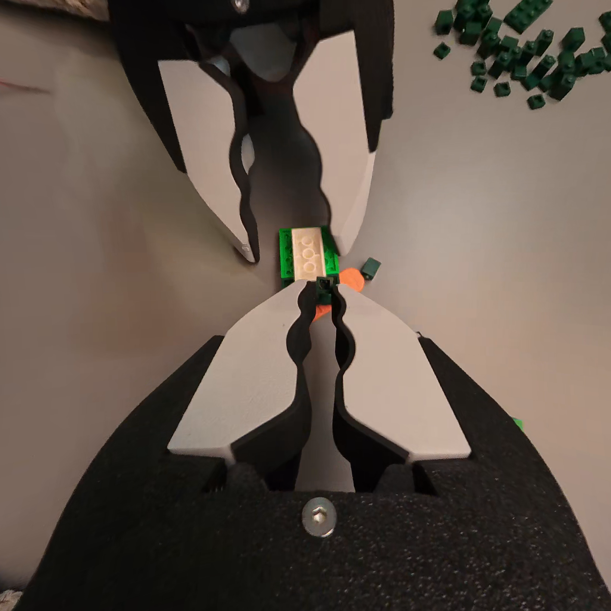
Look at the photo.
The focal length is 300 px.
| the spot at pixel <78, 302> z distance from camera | 7.2 inches. |
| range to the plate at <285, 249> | 6.8 inches. |
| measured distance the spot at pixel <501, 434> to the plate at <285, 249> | 5.4 inches. |
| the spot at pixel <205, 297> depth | 7.1 inches. |
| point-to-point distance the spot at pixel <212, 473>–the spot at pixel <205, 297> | 5.2 inches. |
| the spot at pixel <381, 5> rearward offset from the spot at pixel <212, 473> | 1.6 inches. |
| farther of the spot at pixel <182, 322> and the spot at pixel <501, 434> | The spot at pixel <182, 322>. |
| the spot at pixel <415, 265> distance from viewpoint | 7.0 inches. |
